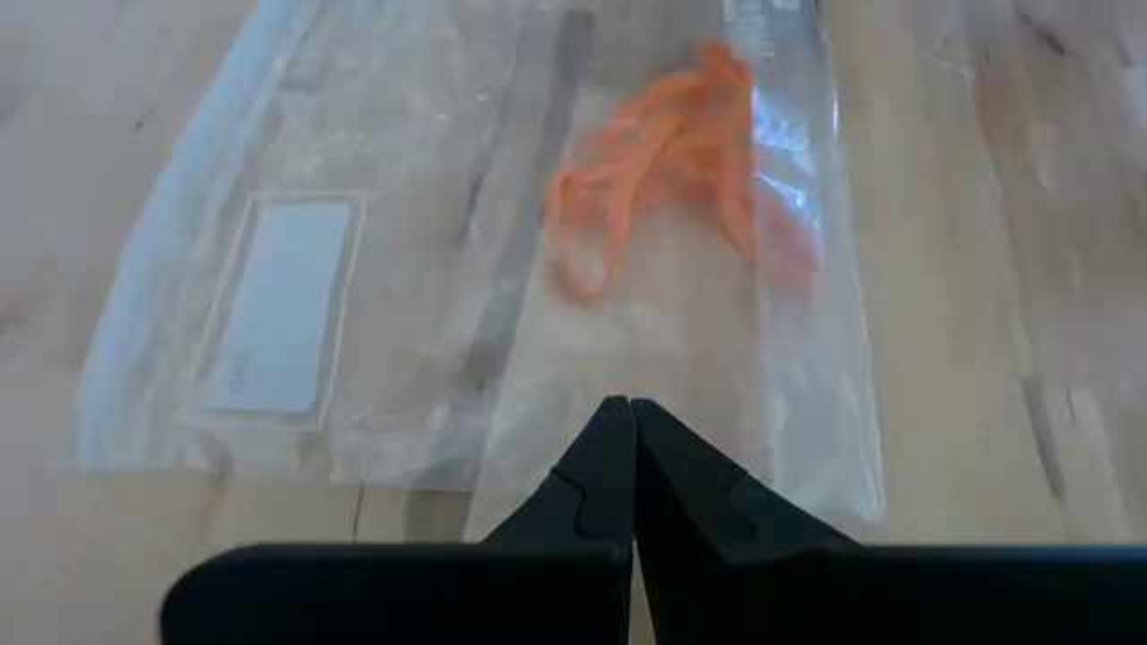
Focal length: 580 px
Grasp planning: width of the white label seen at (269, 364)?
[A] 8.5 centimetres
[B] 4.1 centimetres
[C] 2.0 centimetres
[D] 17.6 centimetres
C
